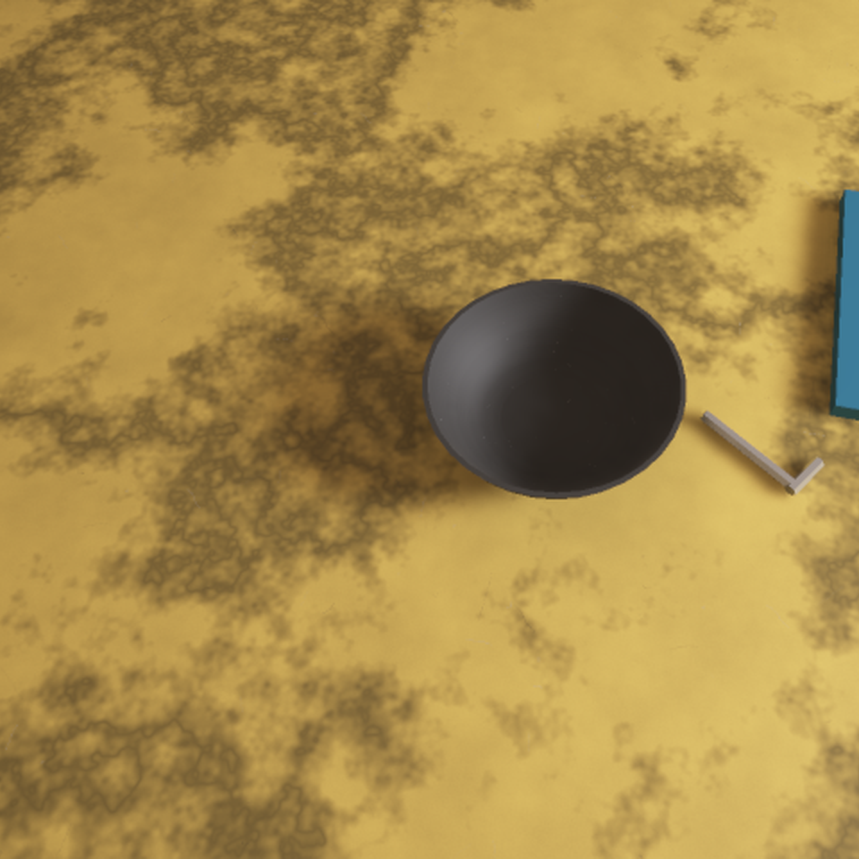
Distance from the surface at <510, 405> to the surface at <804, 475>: 0.171 m
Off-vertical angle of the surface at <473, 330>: 29°
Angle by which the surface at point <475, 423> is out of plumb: 52°
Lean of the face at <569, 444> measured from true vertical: 90°
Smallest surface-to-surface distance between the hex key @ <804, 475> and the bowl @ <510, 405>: 0.031 m
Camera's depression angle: 58°
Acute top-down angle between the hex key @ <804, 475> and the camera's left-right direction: 49°
